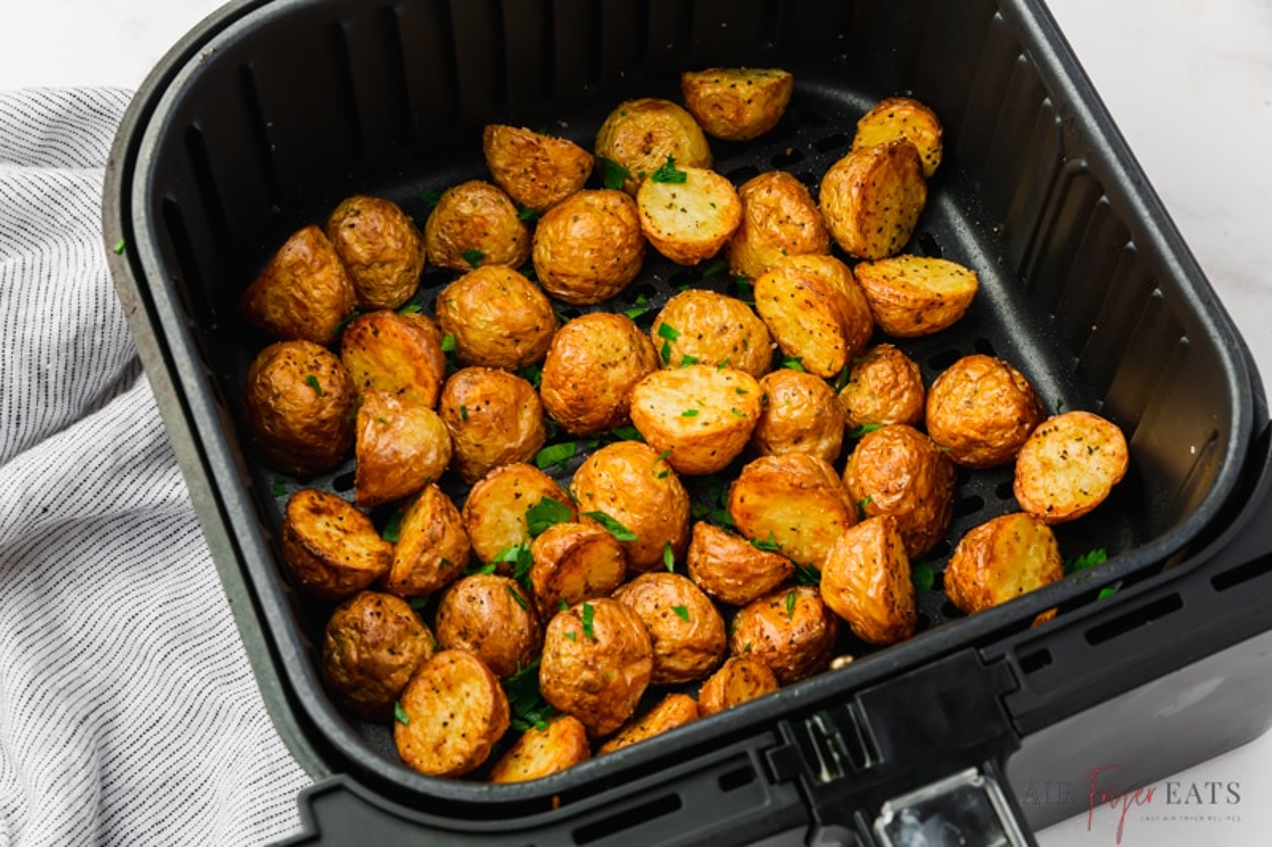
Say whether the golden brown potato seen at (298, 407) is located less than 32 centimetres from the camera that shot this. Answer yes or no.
No.
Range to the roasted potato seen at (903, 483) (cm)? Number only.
64.6
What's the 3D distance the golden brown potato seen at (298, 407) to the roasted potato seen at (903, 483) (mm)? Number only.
166
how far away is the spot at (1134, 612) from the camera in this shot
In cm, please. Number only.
56.7
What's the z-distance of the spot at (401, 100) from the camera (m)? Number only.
0.695
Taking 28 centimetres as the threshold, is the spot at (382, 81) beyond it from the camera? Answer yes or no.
Yes.
